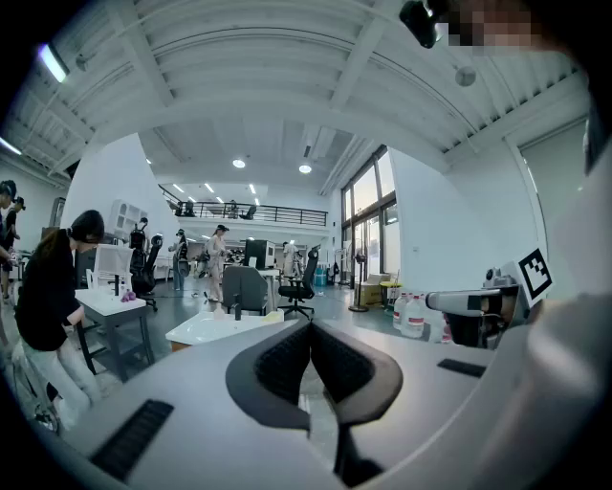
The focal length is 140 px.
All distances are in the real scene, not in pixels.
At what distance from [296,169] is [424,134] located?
5.95 m

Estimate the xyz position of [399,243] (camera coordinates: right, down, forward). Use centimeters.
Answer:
(223.8, -10.1, 325.8)

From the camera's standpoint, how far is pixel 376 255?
13.231 ft

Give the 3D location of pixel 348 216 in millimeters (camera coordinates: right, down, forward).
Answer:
(1647, -1281, 5828)

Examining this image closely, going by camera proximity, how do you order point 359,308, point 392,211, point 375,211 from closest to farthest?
point 359,308, point 392,211, point 375,211

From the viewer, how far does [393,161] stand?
9.399 ft

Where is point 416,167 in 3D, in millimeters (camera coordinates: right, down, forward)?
(2123, -1576, 2264)

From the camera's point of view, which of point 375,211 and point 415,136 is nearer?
point 415,136

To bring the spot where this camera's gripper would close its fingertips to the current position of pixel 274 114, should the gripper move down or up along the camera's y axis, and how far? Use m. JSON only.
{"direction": "up", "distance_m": 1.486}

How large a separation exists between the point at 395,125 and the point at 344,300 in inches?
141.78

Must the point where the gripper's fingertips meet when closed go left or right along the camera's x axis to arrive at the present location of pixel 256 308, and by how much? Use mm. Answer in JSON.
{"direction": "left", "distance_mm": 503}

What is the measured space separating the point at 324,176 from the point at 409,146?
5594 millimetres

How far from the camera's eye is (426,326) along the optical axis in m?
1.51

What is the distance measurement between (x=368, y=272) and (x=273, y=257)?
313.4 centimetres

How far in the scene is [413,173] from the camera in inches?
92.65

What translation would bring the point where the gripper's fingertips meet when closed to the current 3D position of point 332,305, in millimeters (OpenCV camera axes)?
(509, 1231, 2942)

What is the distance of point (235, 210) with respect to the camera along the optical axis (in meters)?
6.66

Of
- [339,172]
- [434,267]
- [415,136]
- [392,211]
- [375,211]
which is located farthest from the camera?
[339,172]

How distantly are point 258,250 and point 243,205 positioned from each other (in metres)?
5.57

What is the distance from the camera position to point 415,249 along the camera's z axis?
2.37 meters

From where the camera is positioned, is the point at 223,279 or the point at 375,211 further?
the point at 375,211

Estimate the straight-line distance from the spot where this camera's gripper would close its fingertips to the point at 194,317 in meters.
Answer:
1.09

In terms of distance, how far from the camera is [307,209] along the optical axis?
7.08 metres

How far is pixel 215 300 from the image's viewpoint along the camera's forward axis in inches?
101.08

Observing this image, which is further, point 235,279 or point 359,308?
point 359,308

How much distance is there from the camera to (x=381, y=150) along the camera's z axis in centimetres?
376.9

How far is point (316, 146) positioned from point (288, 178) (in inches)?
92.68
